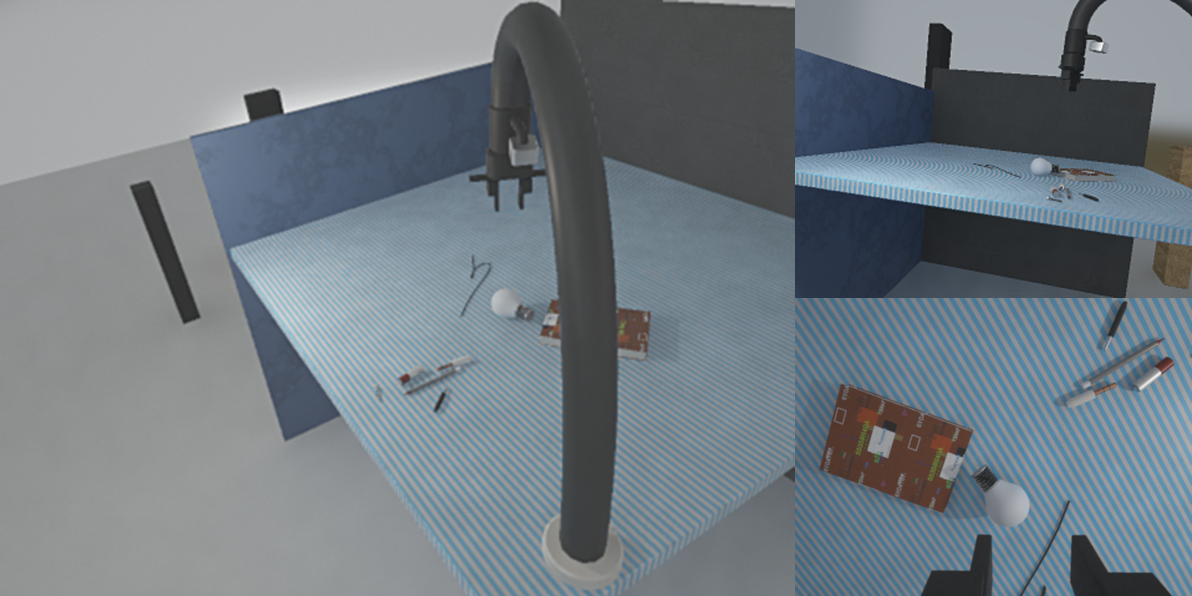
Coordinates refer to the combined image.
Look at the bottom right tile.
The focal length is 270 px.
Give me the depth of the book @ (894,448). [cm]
34.8 cm
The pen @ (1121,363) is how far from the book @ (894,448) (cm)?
30.6 cm
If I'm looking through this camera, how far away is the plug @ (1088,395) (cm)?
33.5 cm
